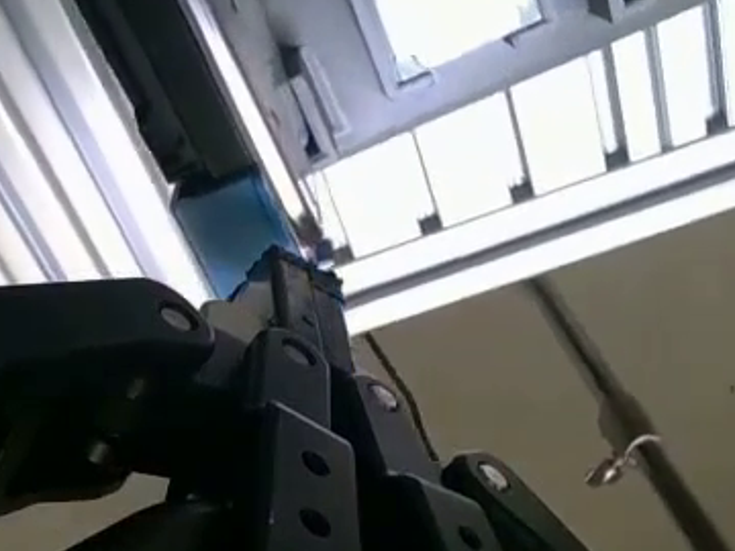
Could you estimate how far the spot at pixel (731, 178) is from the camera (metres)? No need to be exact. 0.36 metres
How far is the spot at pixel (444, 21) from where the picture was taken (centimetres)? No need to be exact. 30 centimetres
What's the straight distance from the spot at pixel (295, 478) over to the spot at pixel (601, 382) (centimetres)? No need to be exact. 64 centimetres
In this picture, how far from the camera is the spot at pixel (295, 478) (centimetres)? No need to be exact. 9 centimetres
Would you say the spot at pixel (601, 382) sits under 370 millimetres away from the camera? no
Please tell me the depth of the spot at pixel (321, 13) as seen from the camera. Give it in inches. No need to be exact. 12 inches
